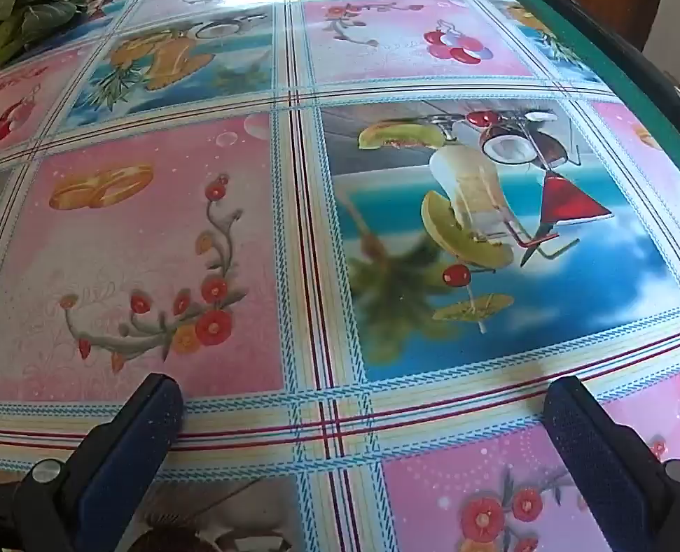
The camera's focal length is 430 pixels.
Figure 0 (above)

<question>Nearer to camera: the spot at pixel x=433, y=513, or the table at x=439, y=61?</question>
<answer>spot at pixel x=433, y=513</answer>
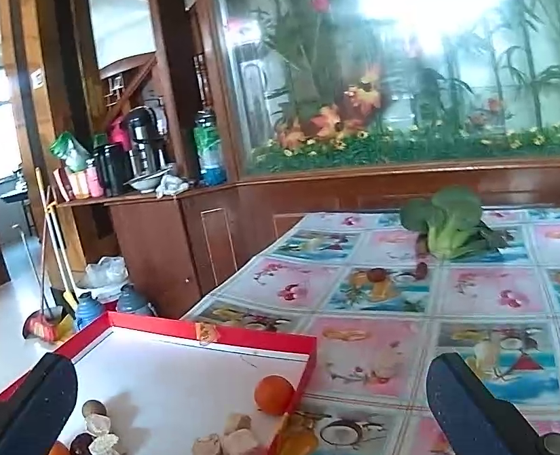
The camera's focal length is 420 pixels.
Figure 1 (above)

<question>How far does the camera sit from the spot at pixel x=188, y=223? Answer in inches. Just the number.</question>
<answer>65.9</answer>
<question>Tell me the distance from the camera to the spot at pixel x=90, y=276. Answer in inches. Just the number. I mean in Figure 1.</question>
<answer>77.7</answer>
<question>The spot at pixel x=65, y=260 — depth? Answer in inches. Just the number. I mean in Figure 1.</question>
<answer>81.7</answer>
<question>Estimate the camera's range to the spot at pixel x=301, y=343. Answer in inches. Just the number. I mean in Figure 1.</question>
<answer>15.8</answer>
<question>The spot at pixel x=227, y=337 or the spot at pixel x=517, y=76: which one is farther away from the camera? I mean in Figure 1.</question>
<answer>spot at pixel x=517, y=76</answer>
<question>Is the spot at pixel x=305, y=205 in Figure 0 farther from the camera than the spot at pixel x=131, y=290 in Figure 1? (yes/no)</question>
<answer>No.</answer>
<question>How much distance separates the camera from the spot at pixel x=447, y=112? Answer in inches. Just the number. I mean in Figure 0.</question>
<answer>7.3</answer>
